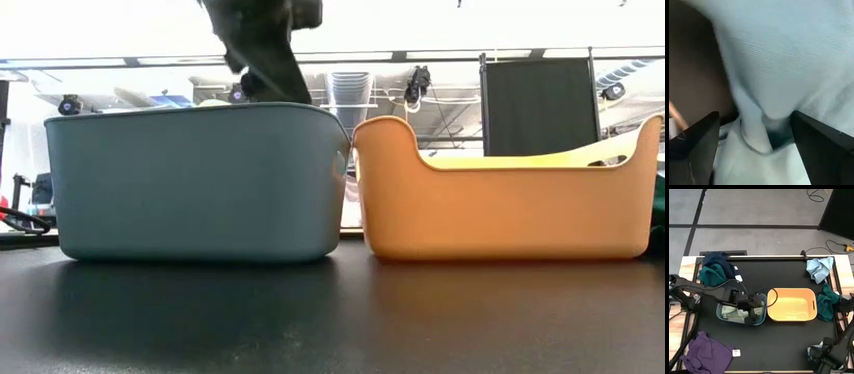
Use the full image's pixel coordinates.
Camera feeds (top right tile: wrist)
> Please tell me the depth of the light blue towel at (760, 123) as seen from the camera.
About 108mm.
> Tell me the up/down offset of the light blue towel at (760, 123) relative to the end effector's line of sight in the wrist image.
Down by 1mm.
